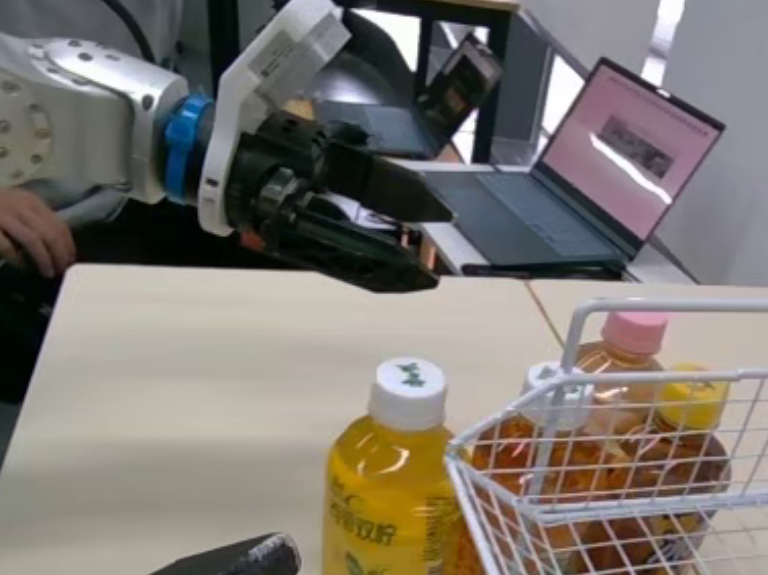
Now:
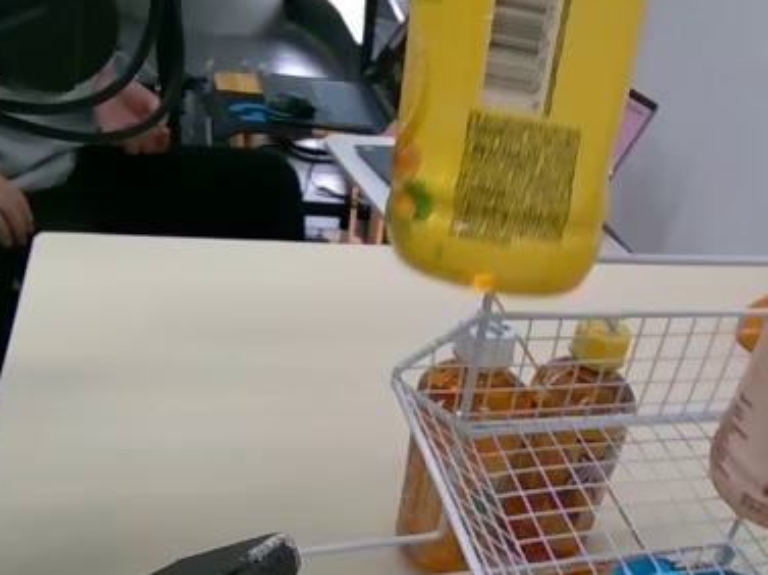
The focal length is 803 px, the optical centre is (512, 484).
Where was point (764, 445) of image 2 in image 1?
out of view
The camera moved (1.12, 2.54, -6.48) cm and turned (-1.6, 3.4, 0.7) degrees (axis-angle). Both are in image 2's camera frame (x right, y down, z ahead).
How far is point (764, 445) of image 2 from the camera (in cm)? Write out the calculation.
Match in image 1: out of view, so can't triangulate
Estimated depth ≈ 29.5 cm
